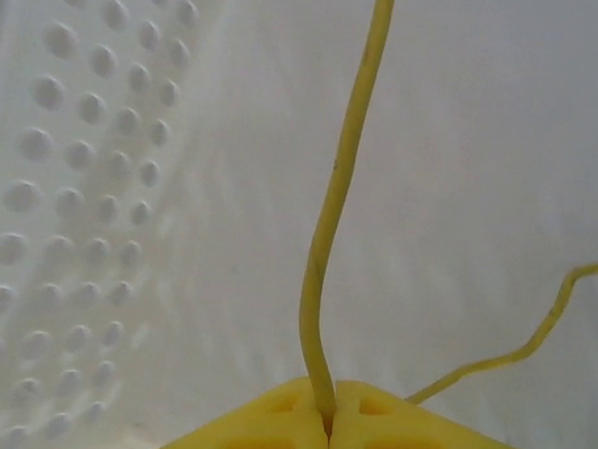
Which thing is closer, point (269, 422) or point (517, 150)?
point (269, 422)

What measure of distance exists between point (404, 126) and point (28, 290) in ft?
0.411

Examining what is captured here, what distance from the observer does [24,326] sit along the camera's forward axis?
0.490 feet

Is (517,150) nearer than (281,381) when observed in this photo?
Yes

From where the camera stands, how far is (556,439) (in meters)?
0.149

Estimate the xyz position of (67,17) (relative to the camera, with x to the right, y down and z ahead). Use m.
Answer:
(-0.063, -0.057, 0.142)

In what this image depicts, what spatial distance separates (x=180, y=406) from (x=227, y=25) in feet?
0.476

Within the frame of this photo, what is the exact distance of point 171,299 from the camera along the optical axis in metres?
0.200

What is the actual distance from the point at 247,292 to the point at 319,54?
90mm

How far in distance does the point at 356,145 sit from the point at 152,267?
0.088 meters

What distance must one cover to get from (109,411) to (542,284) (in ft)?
0.505

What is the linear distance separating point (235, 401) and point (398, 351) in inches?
2.49

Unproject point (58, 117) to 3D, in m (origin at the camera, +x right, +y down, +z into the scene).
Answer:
(-0.067, -0.030, 0.147)

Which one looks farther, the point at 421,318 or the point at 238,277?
the point at 238,277

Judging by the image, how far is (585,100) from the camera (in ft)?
0.495

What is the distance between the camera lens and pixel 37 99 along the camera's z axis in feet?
0.459

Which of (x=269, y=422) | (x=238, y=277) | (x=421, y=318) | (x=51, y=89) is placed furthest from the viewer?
(x=238, y=277)

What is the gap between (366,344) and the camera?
172 mm

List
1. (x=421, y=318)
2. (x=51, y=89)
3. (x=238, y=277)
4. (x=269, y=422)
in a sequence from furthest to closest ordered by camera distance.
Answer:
(x=238, y=277)
(x=421, y=318)
(x=51, y=89)
(x=269, y=422)

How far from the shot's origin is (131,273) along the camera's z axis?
18.5cm

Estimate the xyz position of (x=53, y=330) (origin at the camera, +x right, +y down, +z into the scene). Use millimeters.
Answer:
(-74, 32, 158)

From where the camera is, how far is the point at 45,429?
0.163 metres

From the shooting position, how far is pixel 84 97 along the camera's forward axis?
0.502 ft
